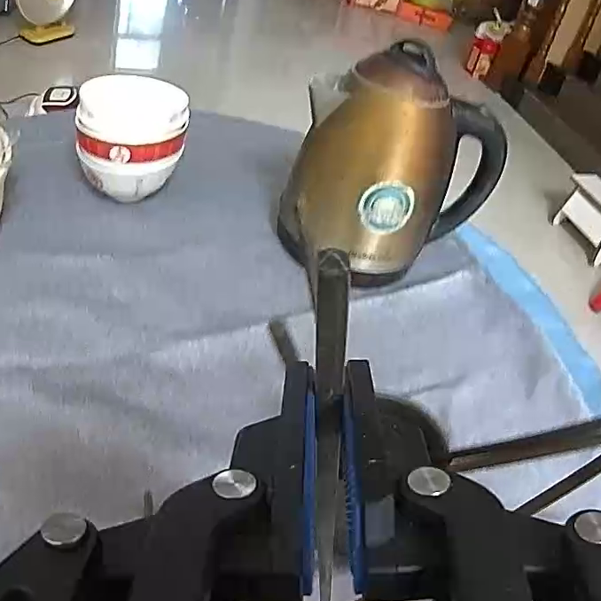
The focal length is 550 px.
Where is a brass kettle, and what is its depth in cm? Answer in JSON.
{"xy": [370, 175], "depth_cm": 47.1}
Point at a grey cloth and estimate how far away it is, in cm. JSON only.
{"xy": [85, 366], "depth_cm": 38.5}
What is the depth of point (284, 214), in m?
0.549
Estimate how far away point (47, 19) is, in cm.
213.2
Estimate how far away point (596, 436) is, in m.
0.222
